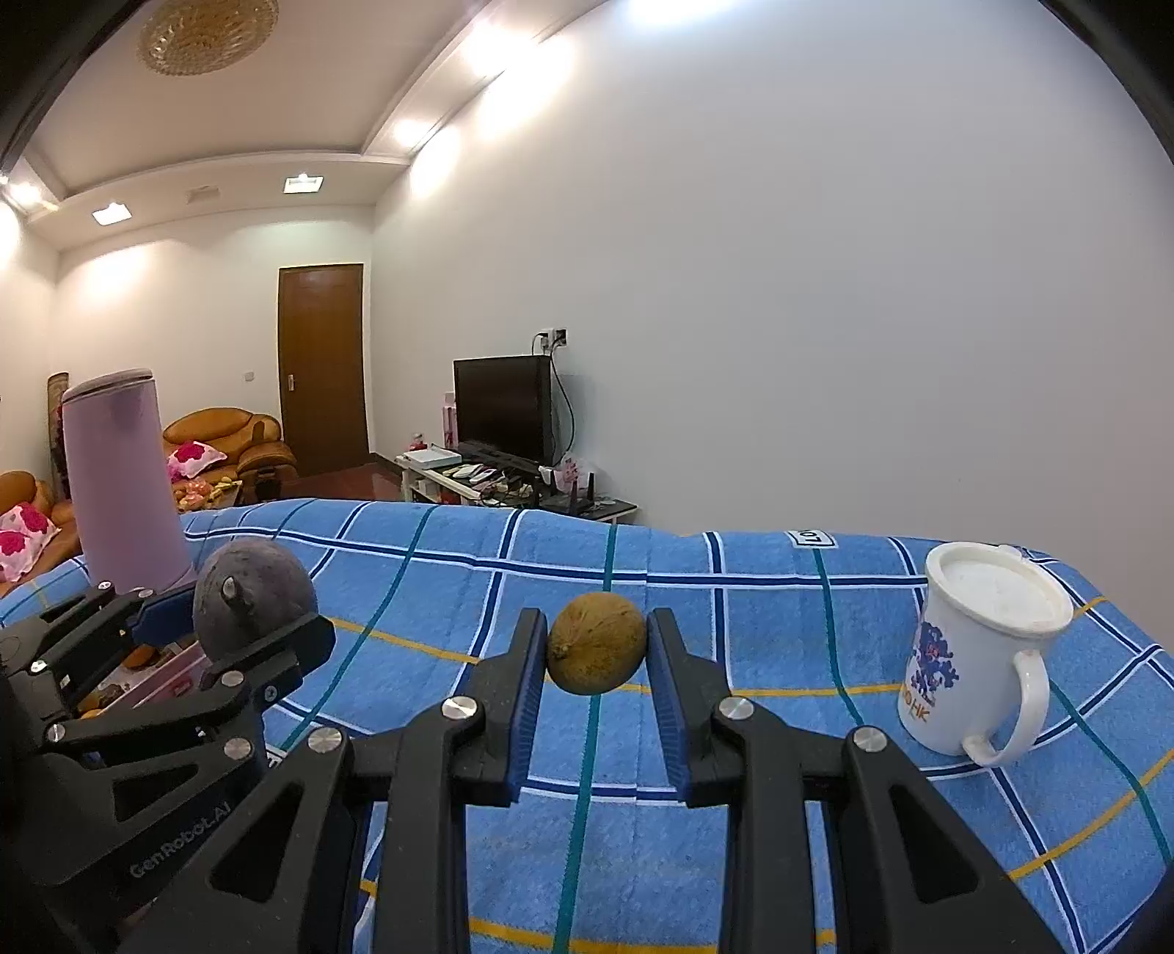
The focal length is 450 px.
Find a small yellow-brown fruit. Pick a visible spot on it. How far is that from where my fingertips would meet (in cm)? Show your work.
Where the fingertips would meet: pixel (595, 629), depth: about 12.9 cm
Small yellow-brown fruit: pixel (596, 654), depth: about 10.7 cm
Forward = object depth - fingertip depth = 10.7 - 12.9 = -2.2 cm
Right of the fingertips: about 0.0 cm
Down from the fingertips: about 0.0 cm
Distance = sqrt(forward^2 + right^2 + down^2) = sqrt((-2.2)^2 + 0.0^2 + 0.0^2) = 2.2 cm
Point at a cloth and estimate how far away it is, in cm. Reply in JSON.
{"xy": [660, 856], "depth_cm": 14.1}
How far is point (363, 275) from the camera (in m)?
3.611
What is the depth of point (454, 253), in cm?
232.0
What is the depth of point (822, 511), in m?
1.124
